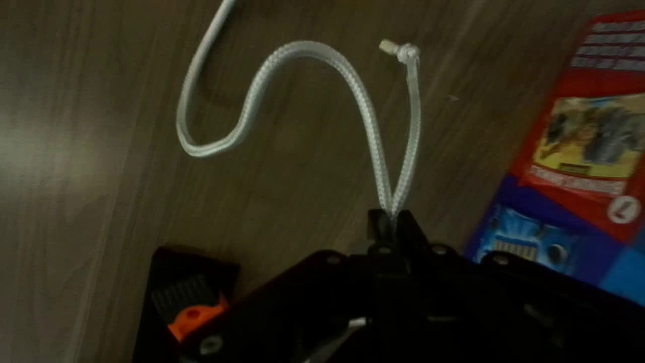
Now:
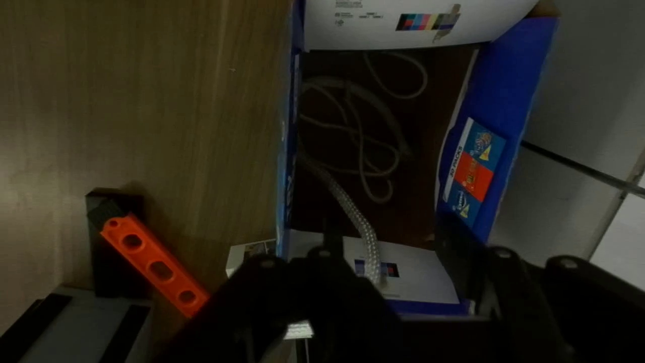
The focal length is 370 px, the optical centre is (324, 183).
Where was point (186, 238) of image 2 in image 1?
hidden
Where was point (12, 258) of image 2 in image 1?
[5, 323]
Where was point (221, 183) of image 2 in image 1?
hidden
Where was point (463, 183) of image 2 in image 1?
out of view
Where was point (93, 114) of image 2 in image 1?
[200, 128]
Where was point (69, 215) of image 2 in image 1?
[114, 274]
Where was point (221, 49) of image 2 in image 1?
[448, 61]
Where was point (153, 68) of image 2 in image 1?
[326, 71]
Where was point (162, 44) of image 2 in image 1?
[354, 32]
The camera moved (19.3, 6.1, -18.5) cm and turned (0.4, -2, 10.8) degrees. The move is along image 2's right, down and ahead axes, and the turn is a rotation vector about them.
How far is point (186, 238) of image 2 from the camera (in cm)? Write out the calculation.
Match in image 1: hidden, so can't triangulate
Depth ≈ 50.8 cm
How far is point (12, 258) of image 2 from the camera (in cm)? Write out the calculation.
Match in image 1: (5, 323)
Lens distortion: small
With the camera's turn undone = (5, 323) rotated by (-0.4, 2, -10.8) degrees = (57, 377)
Disparity in y = 377 - 258 = 119 px
Pixels from centre = 377 - 183 = 194 px
Depth = (focal length · move down - pixels from centre · move ahead) / disparity = (370 · 6.1 - 194 · (-18.5)) / 119 = (2257 - (-3589)) / 119 = 5846 / 119 = 49.1 cm
